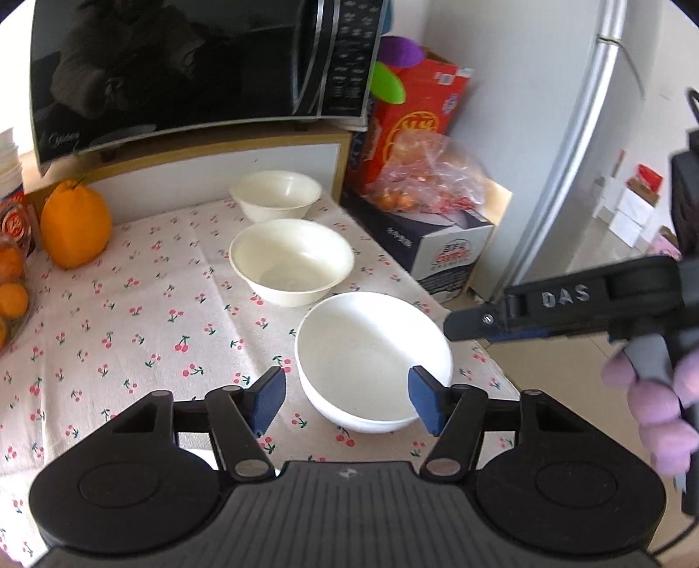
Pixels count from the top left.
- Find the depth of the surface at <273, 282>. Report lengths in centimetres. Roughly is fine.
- 32cm
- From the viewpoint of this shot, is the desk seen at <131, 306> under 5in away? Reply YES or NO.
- NO
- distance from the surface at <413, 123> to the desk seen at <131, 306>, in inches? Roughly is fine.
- 25in
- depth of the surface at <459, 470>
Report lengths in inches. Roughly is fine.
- 2in
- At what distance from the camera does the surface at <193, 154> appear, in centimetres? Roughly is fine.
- 38cm
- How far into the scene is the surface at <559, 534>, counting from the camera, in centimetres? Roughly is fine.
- 3cm
